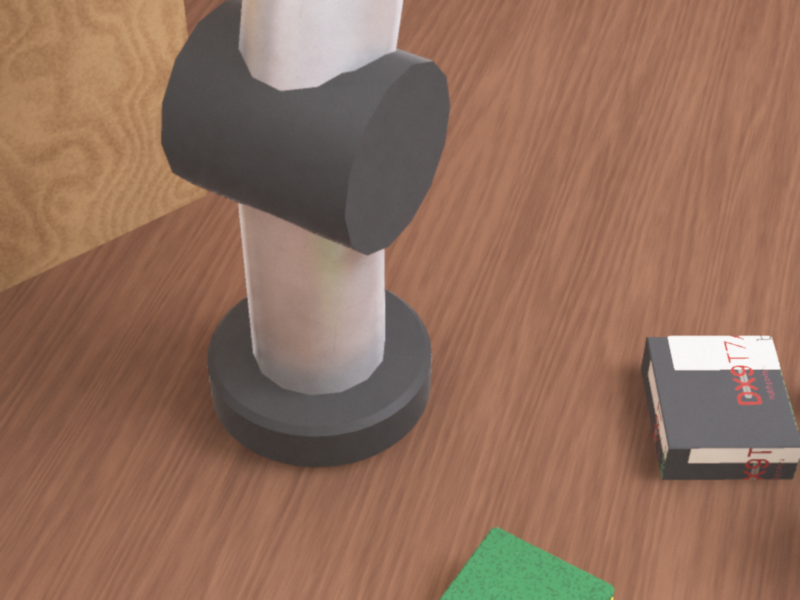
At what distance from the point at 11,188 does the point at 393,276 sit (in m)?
0.248

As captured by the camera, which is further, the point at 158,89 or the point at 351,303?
the point at 158,89

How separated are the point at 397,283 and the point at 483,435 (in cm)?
14.0

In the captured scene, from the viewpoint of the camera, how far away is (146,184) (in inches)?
36.55

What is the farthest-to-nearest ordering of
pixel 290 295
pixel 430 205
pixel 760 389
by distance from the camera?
pixel 430 205 → pixel 760 389 → pixel 290 295

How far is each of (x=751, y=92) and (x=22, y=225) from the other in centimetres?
55.3

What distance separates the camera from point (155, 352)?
86.0cm

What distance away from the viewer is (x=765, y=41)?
43.82 inches

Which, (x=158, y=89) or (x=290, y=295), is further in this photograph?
(x=158, y=89)

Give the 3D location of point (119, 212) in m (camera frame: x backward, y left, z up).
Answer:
(-0.927, 0.188, 0.059)

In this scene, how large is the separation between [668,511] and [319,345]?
8.49 inches

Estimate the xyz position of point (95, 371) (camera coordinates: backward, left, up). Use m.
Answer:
(-0.848, 0.187, -0.044)

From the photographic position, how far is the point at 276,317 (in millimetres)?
752

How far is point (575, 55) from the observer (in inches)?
43.21

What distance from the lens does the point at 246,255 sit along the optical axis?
0.749m

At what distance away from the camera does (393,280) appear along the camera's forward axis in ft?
2.979

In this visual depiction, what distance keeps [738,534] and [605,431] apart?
0.099m

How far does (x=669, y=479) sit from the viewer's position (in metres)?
0.787

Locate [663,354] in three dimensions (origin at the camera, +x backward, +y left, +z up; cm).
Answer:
(-82.0, -15.6, -3.2)

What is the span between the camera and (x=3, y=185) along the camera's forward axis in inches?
33.55

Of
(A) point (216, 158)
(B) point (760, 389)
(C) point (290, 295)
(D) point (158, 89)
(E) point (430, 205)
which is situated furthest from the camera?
(E) point (430, 205)

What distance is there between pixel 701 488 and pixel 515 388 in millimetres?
127
